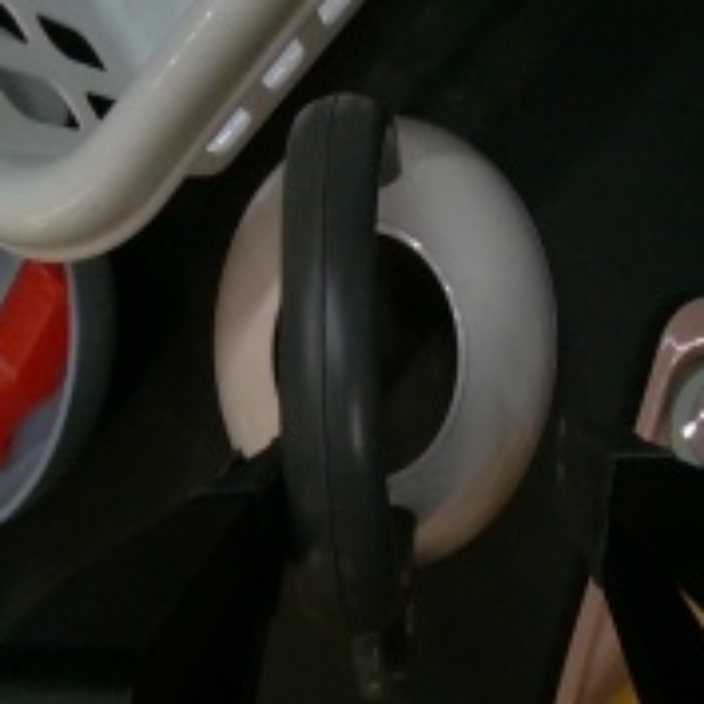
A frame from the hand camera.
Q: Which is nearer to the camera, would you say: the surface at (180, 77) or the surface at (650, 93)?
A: The surface at (180, 77).
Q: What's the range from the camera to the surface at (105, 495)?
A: Roughly 28.4 cm.
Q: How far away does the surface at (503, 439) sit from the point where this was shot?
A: Roughly 19.0 cm.
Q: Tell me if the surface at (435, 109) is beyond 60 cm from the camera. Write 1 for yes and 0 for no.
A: 0
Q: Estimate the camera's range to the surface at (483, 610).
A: Roughly 25.3 cm.
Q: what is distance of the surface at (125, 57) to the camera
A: Roughly 27.0 cm.
